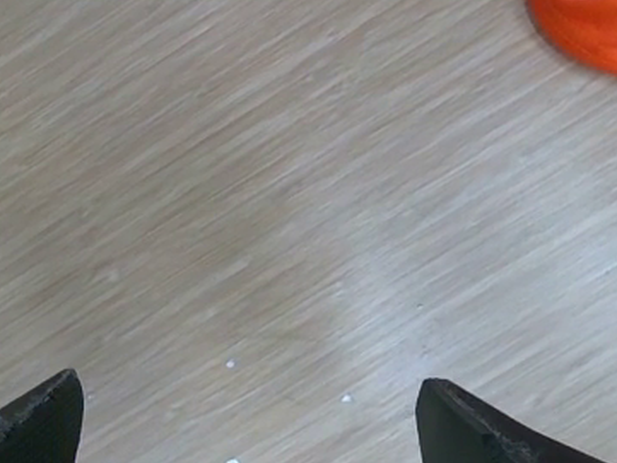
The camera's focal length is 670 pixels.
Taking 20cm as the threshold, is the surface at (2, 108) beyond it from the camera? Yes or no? Yes
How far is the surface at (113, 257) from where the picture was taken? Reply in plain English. About 32.3cm.
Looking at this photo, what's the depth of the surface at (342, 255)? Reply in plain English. 32.8cm, roughly.
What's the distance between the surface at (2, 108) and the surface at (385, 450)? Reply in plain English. The distance is about 25.0cm.
